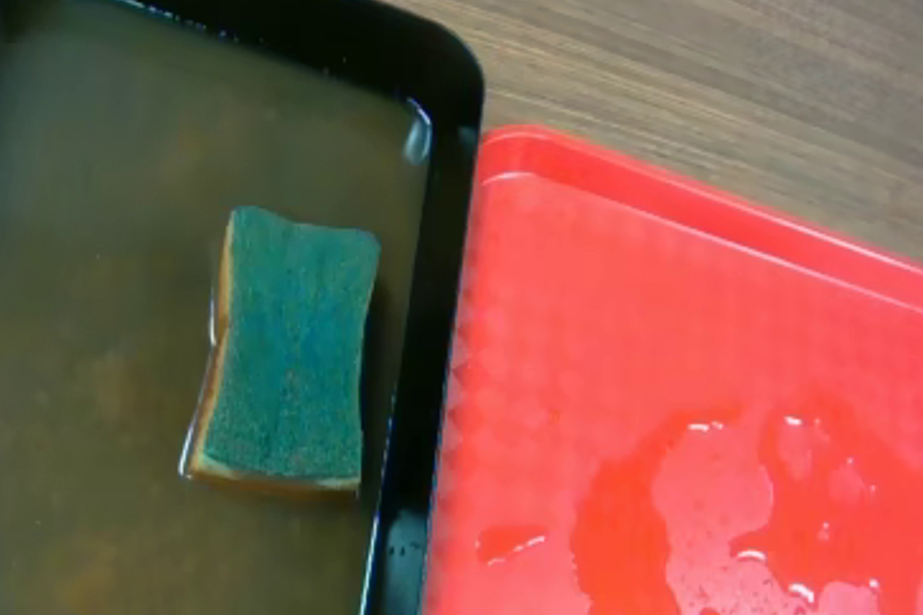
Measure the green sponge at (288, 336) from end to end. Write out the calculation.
Physical size ≈ 9.1 cm
Endpoints: (268, 485), (305, 223)
Size in the image = √((305 - 268)² + (485 - 223)²) = 265 px
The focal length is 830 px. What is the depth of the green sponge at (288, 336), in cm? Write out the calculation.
Depth = focal length × physical size / size in the image = 830 × 9.1 / 265 = 28.5 cm
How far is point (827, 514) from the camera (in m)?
0.36
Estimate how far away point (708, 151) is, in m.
0.40
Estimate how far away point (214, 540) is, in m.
0.28
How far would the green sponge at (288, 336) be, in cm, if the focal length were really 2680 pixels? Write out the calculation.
Depth = focal length × physical size / size in the image = 2680 × 9.1 / 265 = 92.0 cm
